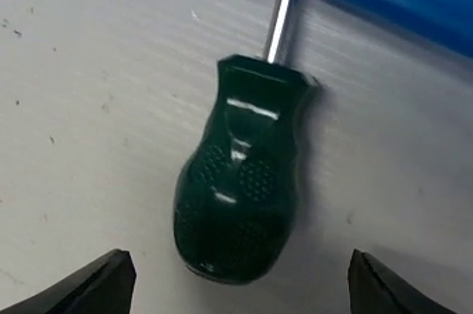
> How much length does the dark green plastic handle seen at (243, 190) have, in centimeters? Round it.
Approx. 6 cm.
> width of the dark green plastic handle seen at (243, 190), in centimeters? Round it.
Approx. 3 cm.
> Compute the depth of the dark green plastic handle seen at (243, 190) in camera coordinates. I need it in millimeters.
Approx. 137 mm.
